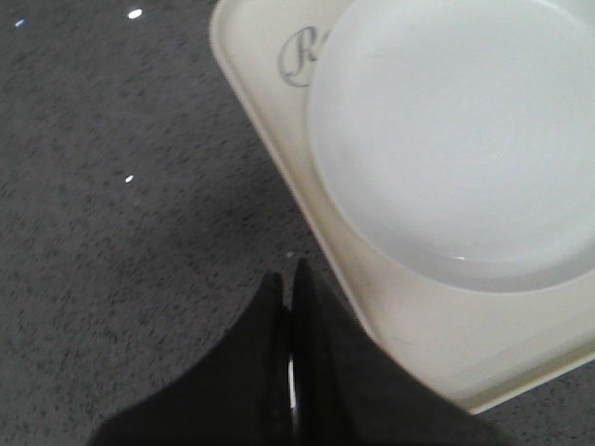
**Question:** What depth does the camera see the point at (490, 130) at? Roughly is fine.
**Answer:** Estimated at 26 centimetres.

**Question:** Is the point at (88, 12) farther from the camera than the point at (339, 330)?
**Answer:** yep

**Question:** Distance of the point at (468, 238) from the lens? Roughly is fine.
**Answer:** 25 centimetres, roughly.

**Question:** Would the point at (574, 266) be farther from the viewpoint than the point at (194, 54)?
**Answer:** nope

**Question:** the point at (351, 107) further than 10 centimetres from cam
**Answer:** yep

